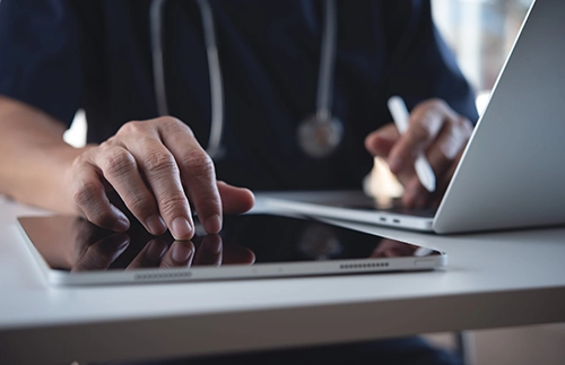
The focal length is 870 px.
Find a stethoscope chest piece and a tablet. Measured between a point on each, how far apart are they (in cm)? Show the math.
Stethoscope chest piece: at (320, 136), depth ≈ 83.2 cm
Tablet: at (215, 251), depth ≈ 41.8 cm
Gap across the image ≈ 10.4 cm
Depth gap = 83.2 − 41.8 = 41.4 cm
Total distance = √(gap across the image² + depth gap²) = √(10.4² + 41.4²) = 42.7 cm
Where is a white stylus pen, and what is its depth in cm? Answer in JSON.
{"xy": [401, 128], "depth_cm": 69.6}
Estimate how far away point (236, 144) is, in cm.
84.0
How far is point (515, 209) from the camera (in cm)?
50.3
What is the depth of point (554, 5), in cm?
43.8
